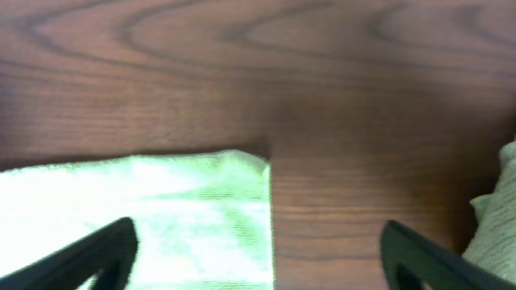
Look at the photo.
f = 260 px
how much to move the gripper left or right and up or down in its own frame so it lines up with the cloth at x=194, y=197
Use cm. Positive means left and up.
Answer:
+5.1, -6.0
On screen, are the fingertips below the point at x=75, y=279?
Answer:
no
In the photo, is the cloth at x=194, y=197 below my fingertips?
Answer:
no
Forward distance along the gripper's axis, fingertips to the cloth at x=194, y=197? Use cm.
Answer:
10.7
